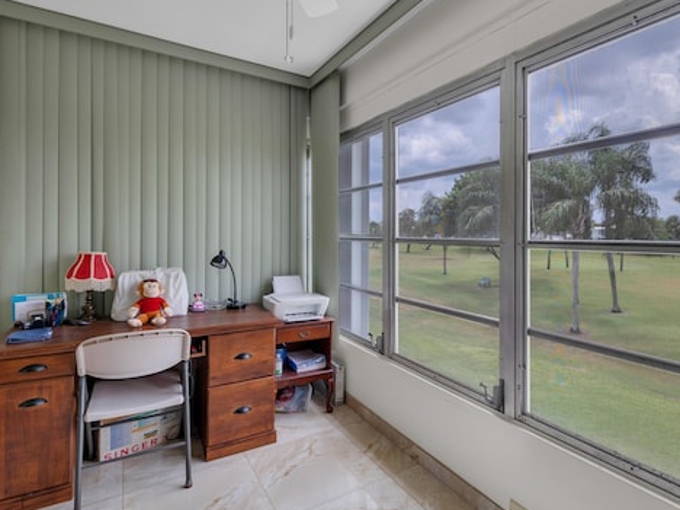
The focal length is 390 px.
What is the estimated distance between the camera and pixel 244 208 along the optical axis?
9.93ft

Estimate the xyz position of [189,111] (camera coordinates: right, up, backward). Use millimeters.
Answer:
(-1048, 1022, -2809)

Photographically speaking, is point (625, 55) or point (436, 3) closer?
point (625, 55)

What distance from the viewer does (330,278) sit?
2.98 meters

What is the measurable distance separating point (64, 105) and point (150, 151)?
508mm

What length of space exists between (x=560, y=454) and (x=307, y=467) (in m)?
1.33

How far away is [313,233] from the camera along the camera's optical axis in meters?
3.22

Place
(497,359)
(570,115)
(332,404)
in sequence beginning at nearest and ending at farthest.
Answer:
(570,115) → (497,359) → (332,404)

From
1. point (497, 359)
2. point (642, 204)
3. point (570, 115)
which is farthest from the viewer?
point (497, 359)

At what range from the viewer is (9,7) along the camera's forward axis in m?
2.22

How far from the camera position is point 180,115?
278 cm

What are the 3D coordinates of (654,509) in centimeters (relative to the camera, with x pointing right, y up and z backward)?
(98, -79, -116)

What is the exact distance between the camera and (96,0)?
2.17 meters

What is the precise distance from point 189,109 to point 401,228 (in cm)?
173

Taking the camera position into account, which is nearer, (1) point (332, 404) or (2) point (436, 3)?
(2) point (436, 3)

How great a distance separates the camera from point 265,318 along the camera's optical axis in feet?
8.16

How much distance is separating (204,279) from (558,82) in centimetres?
250

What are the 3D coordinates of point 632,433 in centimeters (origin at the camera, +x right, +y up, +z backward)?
(101, -62, -128)

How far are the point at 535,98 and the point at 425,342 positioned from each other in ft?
4.67

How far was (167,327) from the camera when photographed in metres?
2.30

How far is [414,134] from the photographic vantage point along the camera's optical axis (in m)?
2.34

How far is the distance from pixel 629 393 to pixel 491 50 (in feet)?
4.96

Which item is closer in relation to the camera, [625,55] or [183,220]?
[625,55]
